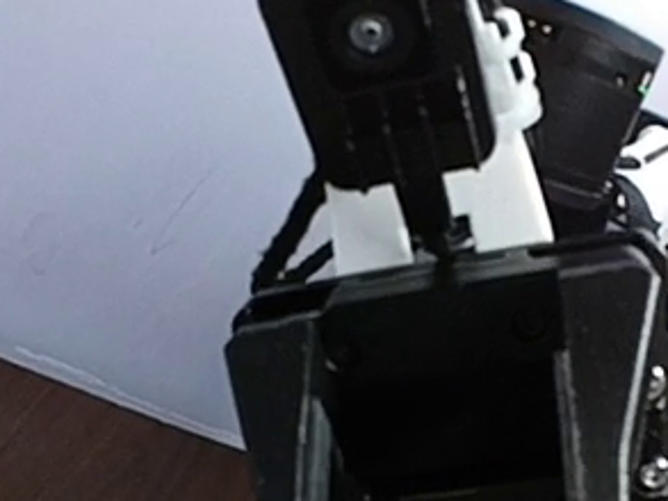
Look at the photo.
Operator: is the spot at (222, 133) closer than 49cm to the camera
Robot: No
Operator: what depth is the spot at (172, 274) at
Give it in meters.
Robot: That's 0.790m.
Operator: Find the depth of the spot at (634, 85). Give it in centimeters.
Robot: Close to 21.2cm.
